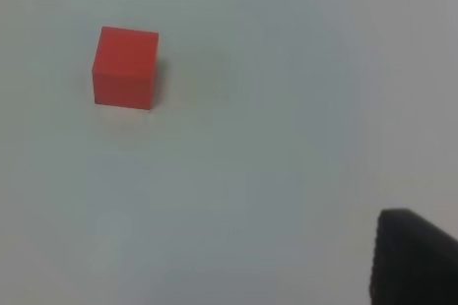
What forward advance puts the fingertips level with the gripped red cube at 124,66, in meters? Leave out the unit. 0.263
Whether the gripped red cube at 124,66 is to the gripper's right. no
